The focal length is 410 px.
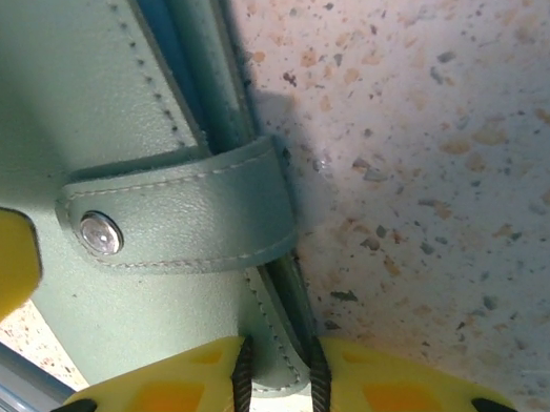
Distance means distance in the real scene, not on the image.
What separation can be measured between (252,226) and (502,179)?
4.1cm

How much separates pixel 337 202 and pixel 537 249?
0.034m

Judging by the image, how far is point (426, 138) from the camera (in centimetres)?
6.7

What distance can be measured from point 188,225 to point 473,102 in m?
0.050

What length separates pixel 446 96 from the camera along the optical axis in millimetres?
63

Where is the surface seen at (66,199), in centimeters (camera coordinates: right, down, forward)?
(-4.1, -0.1, 8.0)

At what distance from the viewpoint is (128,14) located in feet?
0.205

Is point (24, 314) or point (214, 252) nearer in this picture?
point (214, 252)

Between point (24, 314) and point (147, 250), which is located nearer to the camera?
point (147, 250)

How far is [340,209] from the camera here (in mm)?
80

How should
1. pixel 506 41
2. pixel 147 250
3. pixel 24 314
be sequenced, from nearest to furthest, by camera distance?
pixel 506 41
pixel 147 250
pixel 24 314

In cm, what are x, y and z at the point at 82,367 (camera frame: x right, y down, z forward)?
(-5.9, 4.9, 12.5)

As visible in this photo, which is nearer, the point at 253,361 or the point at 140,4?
the point at 140,4

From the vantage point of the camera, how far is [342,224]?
8.1 centimetres

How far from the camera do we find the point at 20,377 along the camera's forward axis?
0.203 m

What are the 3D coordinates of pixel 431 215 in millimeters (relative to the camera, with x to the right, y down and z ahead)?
(27, 2, 71)

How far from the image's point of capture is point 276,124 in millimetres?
79

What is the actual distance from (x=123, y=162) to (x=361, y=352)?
5.8 cm

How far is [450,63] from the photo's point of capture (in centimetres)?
6.1

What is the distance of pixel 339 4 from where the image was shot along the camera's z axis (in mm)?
65

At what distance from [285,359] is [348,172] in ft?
0.139

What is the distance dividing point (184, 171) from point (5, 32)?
41 millimetres

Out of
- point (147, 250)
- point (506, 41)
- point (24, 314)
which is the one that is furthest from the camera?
point (24, 314)
